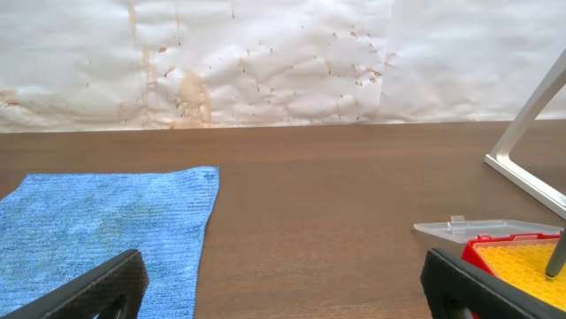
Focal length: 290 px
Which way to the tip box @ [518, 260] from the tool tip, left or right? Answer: right
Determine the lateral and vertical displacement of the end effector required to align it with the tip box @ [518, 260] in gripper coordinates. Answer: right by 18.9 cm, then down by 10.1 cm
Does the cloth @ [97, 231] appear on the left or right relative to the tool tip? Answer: left
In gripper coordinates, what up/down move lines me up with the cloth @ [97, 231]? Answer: down by 15.3 cm
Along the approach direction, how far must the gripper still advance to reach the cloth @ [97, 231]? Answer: 18.1 cm
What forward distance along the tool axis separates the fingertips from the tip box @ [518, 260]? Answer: 11.2 cm
